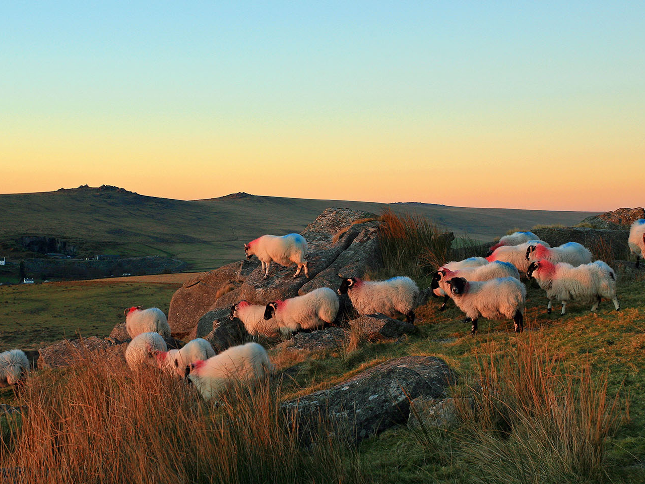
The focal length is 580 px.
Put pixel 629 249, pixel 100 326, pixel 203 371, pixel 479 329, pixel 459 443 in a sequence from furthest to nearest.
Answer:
pixel 100 326 > pixel 629 249 > pixel 479 329 > pixel 203 371 > pixel 459 443

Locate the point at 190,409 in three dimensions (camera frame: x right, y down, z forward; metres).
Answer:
(-1.05, 1.33, 4.57)

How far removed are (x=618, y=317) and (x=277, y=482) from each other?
6.53m

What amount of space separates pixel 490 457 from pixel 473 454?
6.5 inches

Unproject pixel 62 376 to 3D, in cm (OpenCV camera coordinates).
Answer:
(-365, 190, 791)

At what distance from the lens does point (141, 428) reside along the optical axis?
169 inches

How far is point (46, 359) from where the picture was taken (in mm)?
12929

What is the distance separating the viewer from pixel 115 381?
531 centimetres

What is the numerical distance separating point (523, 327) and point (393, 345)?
1889mm

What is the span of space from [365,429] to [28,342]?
83.3 feet

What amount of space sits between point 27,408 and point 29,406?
1.69 m

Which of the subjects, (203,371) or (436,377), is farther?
(203,371)

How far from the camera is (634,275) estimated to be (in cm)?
1245

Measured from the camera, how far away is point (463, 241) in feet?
57.6

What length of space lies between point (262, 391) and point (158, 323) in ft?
32.3

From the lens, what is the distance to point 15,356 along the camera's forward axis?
13019 millimetres

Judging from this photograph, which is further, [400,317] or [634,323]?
[400,317]

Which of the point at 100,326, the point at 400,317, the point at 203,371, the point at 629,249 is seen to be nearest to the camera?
the point at 203,371

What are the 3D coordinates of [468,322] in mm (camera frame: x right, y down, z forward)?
(2429, 1361, 10092)

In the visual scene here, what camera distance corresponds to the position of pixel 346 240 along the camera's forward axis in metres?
15.5

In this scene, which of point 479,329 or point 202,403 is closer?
point 202,403

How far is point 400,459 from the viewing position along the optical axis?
14.6 feet

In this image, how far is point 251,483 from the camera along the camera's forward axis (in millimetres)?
3778
